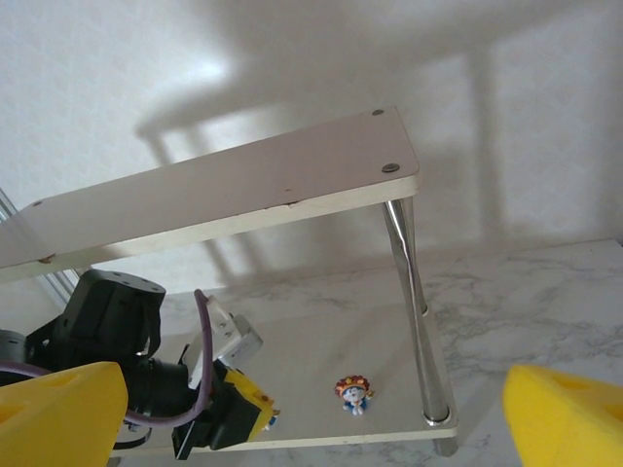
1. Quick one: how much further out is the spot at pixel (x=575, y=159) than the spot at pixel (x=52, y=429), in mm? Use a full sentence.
The front-to-back separation from the spot at pixel (x=52, y=429) back to the spot at pixel (x=575, y=159) is 515 mm.
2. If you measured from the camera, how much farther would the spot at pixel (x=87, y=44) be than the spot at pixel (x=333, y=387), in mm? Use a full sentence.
The difference in camera distance, the spot at pixel (x=87, y=44) minus the spot at pixel (x=333, y=387), is 131 mm.
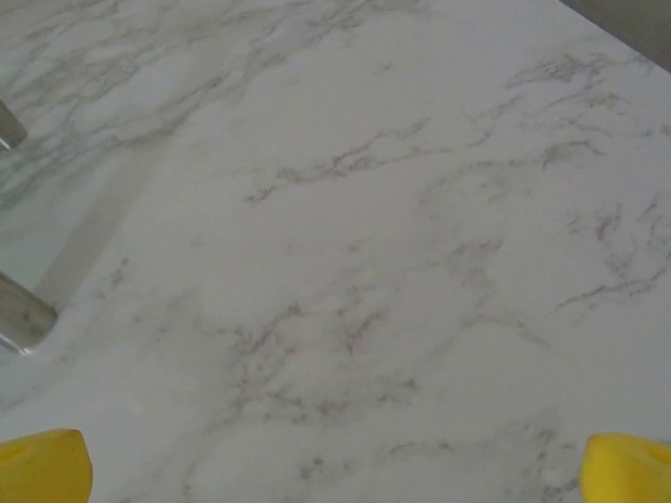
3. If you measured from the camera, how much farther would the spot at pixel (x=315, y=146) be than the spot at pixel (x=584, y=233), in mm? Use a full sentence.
The difference in camera distance, the spot at pixel (x=315, y=146) minus the spot at pixel (x=584, y=233), is 60 mm.
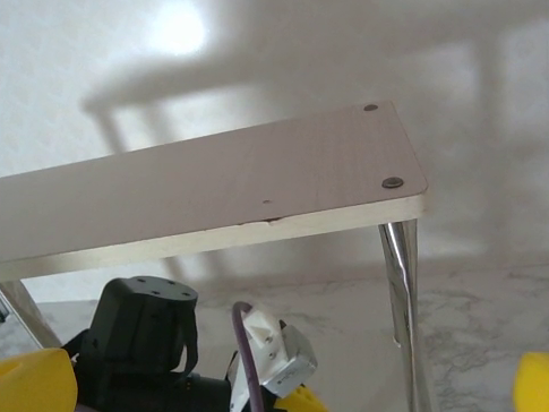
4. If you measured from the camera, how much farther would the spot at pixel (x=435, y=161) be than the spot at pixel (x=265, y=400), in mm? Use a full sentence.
The difference in camera distance, the spot at pixel (x=435, y=161) minus the spot at pixel (x=265, y=400), is 265 mm.
